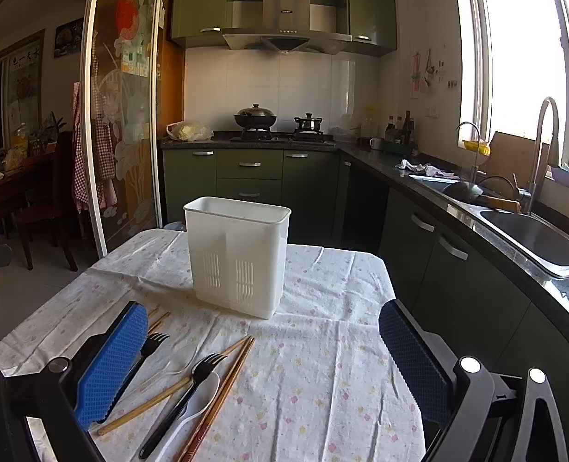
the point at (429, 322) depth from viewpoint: 75cm
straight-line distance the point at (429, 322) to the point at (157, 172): 187cm
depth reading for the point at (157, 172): 185cm
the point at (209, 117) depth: 228cm
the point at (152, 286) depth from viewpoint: 46cm
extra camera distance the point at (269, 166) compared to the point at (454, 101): 62cm
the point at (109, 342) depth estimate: 8cm
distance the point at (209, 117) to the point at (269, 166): 83cm
